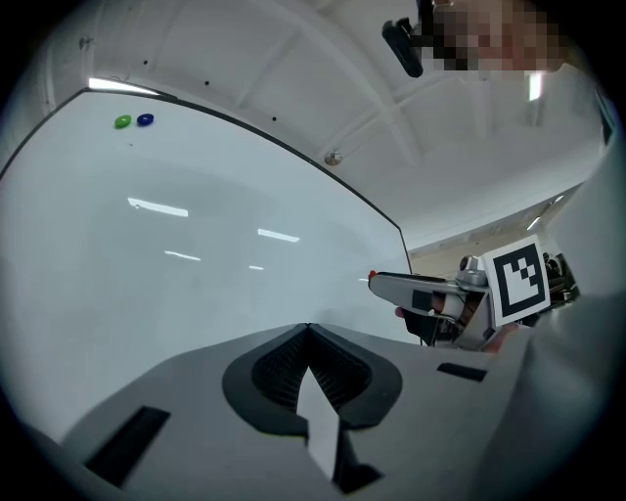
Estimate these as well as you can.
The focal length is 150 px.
camera-to-spot at <384, 204> distance - 273 centimetres
measured depth of the spot at <201, 131> - 17 centimetres
greater camera distance (the spot at <266, 167>, the spot at <424, 149>) - the spot at <424, 149>
distant one of the spot at <300, 242>, the spot at <351, 223> - the spot at <351, 223>
depth at the spot at <328, 121> - 176 centimetres
